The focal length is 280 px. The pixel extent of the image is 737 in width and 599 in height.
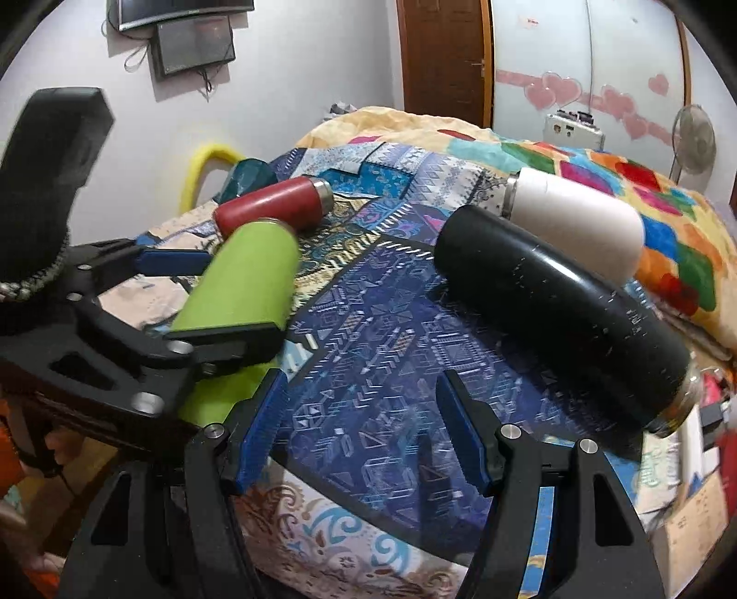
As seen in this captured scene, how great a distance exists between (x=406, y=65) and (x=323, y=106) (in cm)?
123.8

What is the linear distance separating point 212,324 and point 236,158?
4.715ft

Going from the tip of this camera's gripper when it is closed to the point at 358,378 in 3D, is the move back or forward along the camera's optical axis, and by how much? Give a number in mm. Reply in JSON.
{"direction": "forward", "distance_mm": 34}

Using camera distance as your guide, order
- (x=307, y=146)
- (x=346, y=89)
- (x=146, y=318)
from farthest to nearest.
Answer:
(x=346, y=89) > (x=307, y=146) > (x=146, y=318)

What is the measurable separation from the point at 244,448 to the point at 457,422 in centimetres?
6.9

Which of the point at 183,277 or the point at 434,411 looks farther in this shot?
the point at 183,277

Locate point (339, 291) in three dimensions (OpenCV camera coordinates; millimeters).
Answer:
(-16, -11, 222)

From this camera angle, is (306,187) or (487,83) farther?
(487,83)

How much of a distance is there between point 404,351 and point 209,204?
2.268ft

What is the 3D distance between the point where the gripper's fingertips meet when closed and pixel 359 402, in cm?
2.7

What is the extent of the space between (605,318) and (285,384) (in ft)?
0.538

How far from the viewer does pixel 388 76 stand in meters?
2.056

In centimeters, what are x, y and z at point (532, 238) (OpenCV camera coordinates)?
(10.9, -4.3, 15.3)

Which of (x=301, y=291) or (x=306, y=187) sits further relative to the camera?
(x=306, y=187)

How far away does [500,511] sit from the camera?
45mm

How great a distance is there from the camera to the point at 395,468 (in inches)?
4.77

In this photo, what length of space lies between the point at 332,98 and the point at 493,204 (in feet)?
5.862

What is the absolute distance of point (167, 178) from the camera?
967 millimetres

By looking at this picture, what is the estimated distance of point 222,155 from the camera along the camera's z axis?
113.8 cm

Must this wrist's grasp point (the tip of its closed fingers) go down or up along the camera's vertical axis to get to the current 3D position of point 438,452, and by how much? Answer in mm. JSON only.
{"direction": "down", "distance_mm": 38}

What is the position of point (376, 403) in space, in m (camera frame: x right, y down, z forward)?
(0.009, 0.053, 0.149)

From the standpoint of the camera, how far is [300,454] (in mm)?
129

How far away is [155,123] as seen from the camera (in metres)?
0.789

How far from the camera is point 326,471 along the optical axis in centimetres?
12.1

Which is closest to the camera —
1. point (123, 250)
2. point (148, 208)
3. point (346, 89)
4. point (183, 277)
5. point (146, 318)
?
point (123, 250)

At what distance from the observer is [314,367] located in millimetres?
171

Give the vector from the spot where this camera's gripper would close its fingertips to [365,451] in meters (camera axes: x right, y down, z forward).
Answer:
(0.001, 0.036, 0.000)
